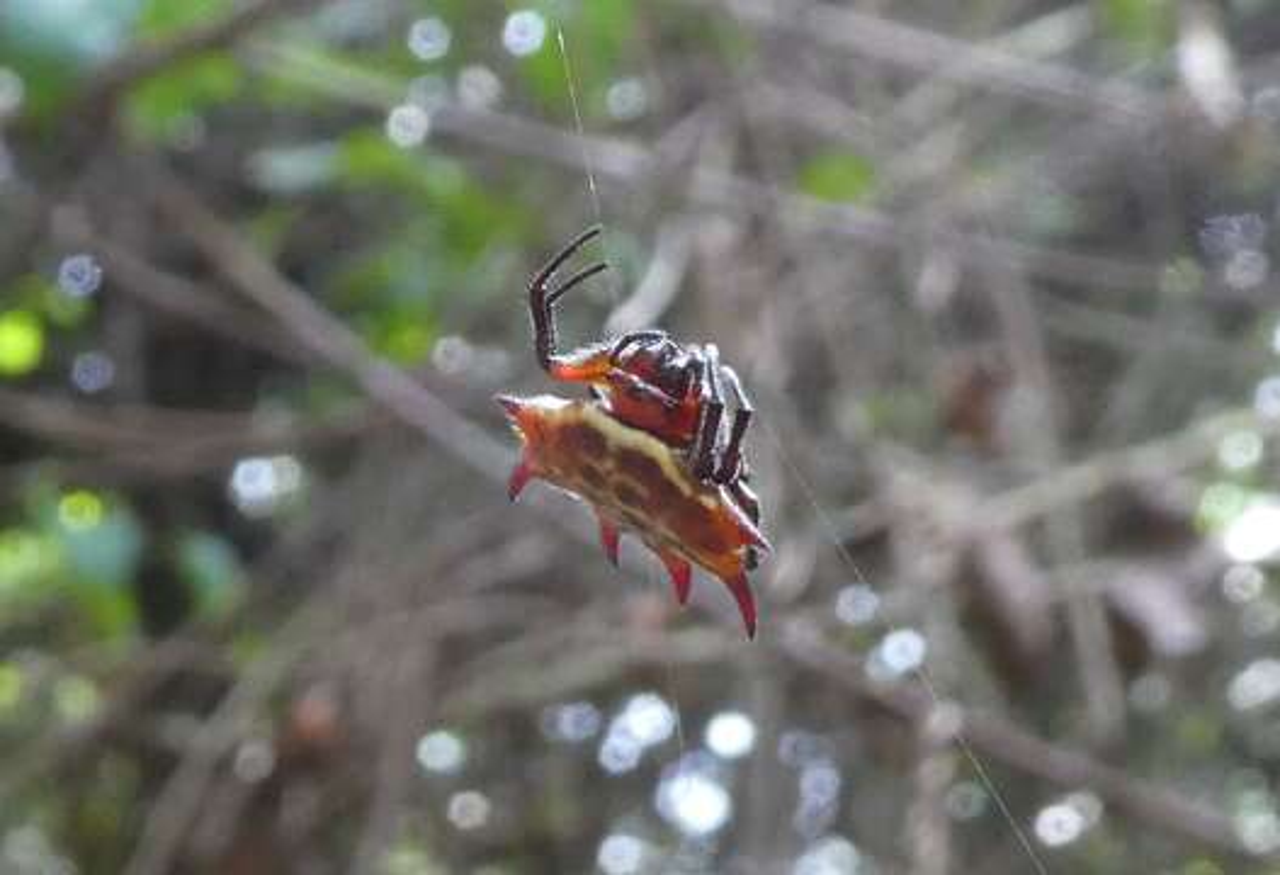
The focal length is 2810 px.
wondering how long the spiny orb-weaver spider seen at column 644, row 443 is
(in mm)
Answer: My estimate is 13 mm.
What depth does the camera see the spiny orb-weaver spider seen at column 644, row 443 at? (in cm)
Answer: The camera is 8.7 cm from the spiny orb-weaver spider seen at column 644, row 443.
